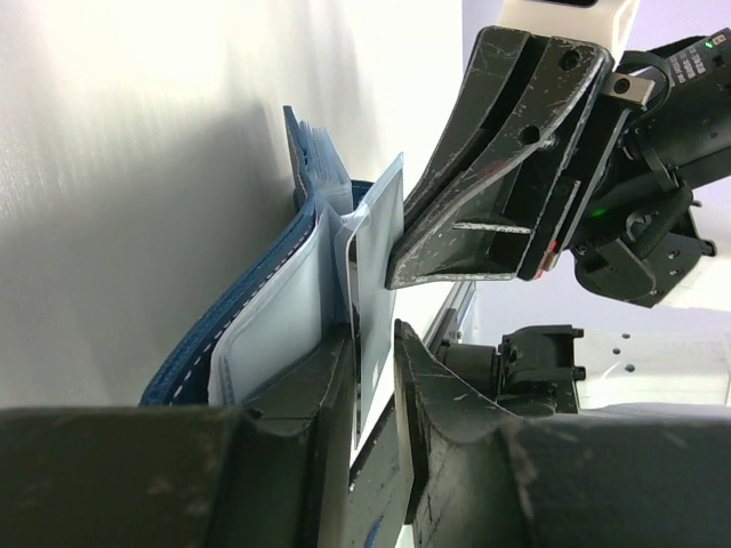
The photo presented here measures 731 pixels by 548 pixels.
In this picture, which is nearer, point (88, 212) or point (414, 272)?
point (88, 212)

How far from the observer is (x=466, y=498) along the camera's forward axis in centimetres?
4.4

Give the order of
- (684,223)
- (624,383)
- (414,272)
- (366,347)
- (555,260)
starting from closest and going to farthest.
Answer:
(366,347) → (414,272) → (555,260) → (684,223) → (624,383)

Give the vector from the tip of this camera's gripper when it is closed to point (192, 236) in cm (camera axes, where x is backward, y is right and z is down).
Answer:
(-0.8, -6.4, -3.3)

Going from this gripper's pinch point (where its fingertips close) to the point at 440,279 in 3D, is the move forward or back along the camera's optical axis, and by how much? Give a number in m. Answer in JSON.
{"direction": "forward", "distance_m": 0.035}

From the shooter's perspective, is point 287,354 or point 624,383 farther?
point 624,383

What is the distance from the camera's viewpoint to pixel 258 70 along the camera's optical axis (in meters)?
0.188

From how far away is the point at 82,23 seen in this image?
0.117 m

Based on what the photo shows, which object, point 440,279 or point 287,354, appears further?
point 440,279

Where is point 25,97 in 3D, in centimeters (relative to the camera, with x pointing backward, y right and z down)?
(-10.5, -8.2, -4.2)

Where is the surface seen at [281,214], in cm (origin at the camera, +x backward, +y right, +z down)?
(-21.0, -4.2, -2.9)

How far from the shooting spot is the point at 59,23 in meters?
0.111

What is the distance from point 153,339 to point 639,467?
5.63 inches

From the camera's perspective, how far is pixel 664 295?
11.68 inches

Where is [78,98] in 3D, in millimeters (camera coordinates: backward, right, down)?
(-116, -77, -46)

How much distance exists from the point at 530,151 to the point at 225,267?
0.128m

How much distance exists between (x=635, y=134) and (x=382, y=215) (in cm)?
17.7

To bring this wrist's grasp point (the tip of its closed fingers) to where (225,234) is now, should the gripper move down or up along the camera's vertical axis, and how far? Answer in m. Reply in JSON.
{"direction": "up", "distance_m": 0.035}

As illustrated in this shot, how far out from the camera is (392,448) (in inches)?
14.46

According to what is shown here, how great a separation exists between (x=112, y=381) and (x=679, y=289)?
1.066 feet

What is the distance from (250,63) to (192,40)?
3.3cm

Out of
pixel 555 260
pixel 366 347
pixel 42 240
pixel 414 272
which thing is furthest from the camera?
pixel 555 260

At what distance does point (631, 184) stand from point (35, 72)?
0.905ft

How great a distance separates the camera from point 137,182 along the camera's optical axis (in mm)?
135

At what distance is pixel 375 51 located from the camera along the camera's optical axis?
0.308 meters

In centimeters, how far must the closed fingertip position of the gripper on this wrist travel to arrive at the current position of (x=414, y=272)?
3.2

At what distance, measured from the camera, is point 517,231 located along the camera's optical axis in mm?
197
